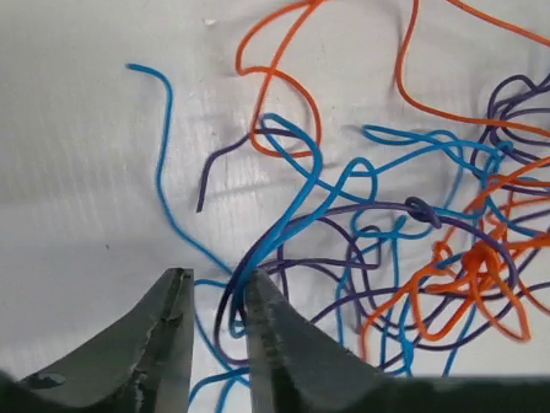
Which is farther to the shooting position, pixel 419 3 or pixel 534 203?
pixel 534 203

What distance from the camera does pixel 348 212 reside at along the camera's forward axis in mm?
205

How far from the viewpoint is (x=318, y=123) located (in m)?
0.201

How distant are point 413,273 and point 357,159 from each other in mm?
52

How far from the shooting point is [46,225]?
173mm

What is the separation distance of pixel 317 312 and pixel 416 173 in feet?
0.219

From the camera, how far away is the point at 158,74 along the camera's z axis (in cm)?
17.9

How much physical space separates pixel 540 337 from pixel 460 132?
0.330 ft

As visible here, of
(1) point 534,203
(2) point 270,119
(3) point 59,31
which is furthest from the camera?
(1) point 534,203

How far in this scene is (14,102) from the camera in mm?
166

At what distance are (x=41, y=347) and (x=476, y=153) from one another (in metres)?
0.183

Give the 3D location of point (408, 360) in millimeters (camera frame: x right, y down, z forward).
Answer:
(53, 63, 222)

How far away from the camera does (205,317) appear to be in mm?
195

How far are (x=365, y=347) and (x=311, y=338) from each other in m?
0.129

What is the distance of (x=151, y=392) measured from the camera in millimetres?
87

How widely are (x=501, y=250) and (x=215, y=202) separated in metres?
0.120

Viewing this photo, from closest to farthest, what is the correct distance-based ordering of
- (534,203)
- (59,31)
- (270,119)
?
(59,31), (270,119), (534,203)

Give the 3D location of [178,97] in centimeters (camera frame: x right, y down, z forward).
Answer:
(-3.4, -3.8, 18.3)

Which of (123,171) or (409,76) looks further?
(409,76)

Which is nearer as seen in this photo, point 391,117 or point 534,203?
point 391,117

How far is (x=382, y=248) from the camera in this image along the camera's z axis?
0.699ft

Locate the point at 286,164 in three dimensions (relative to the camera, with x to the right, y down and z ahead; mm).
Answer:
(3, -15, 199)

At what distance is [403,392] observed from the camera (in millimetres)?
38
